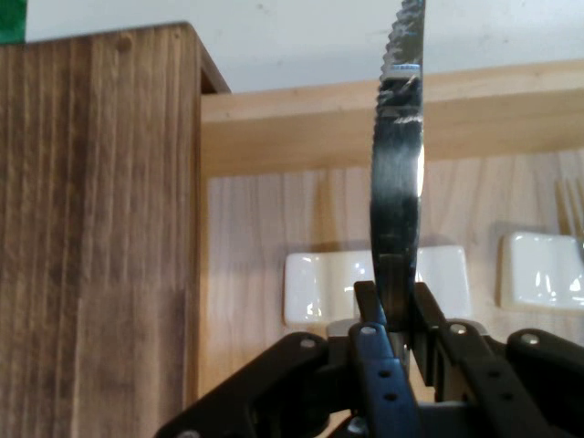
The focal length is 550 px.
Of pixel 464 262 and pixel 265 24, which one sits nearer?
pixel 464 262

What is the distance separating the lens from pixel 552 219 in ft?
1.07

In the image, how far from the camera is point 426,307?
0.516 ft

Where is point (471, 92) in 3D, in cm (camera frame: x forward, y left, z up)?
(26.4, -8.5, 6.0)

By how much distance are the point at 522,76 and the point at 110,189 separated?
7.78 inches

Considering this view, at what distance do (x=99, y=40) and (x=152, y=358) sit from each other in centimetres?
15.6

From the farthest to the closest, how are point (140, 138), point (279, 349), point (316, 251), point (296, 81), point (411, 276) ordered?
point (296, 81)
point (316, 251)
point (140, 138)
point (411, 276)
point (279, 349)

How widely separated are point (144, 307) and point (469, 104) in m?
0.18

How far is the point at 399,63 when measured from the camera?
14.9cm

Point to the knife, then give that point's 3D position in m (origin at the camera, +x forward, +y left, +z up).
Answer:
[398,173], at (0.147, -0.028, 0.012)

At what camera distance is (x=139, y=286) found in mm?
239

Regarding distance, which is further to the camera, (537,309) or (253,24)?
(253,24)

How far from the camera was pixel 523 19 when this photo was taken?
1.255ft

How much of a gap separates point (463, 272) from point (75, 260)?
20.2cm

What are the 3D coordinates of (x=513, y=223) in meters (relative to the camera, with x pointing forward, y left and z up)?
(0.329, -0.130, -0.003)

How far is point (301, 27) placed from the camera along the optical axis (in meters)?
0.41

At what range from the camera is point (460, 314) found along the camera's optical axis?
11.85 inches

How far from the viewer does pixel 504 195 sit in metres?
0.33
